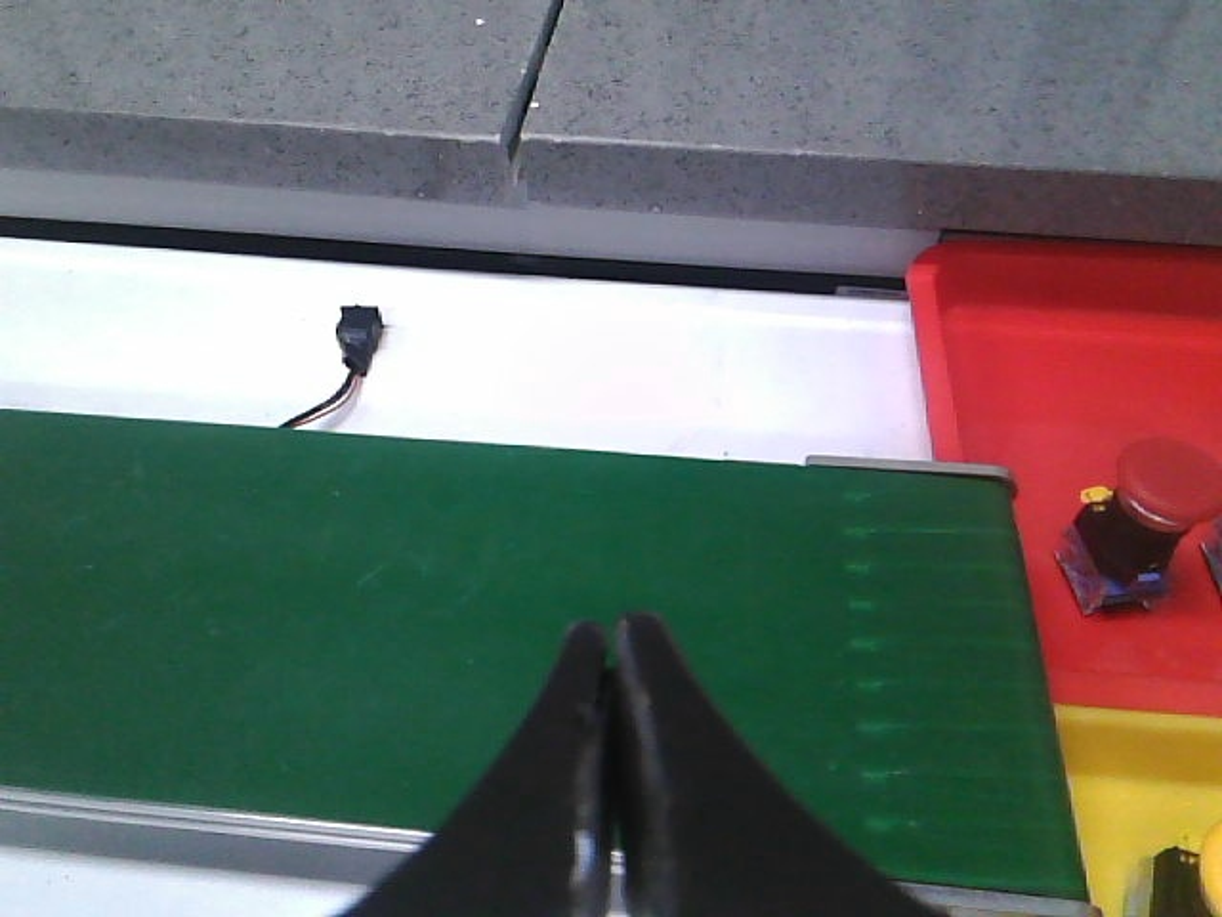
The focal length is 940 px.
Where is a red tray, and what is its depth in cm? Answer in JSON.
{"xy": [1062, 352], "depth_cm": 48.7}
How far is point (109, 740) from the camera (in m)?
0.303
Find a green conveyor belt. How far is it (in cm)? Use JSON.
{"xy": [291, 621], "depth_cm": 32.7}
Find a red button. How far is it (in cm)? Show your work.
Position in the image: (1169, 482)
Edge pixels: (1169, 438), (1169, 530)
Apparent size = 530 - 438 = 92 px
Physical size ≈ 3.6 cm
Depth = focal length · physical size / apparent size = 940 · 3.6 / 92 = 36.8 cm
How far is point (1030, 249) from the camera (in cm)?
48.0
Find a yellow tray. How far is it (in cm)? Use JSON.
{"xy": [1142, 768], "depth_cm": 35.0}
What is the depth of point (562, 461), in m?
0.366
